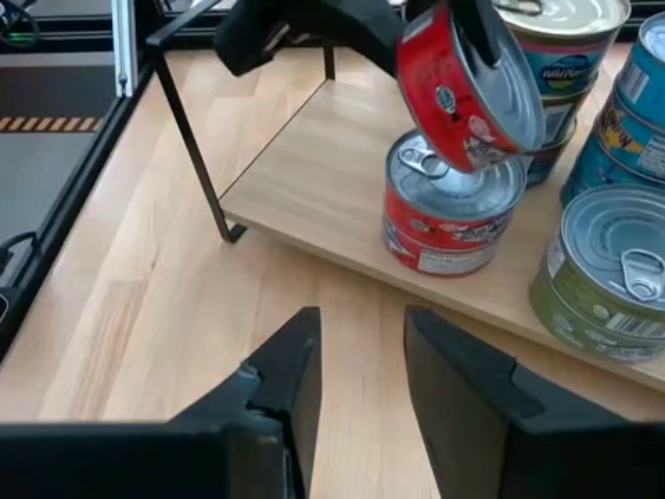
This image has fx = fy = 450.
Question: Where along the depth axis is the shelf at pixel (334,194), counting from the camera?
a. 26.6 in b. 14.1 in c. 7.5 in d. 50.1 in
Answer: b

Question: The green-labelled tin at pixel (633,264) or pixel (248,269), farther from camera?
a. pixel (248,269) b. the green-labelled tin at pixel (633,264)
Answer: a

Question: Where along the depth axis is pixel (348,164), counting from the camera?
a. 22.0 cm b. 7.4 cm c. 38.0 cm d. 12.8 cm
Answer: c

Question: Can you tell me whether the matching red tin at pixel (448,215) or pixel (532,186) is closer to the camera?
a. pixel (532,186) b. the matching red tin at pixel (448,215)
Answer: b

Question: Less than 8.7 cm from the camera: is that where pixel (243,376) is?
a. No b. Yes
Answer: b

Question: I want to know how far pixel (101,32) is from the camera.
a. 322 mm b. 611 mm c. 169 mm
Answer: b

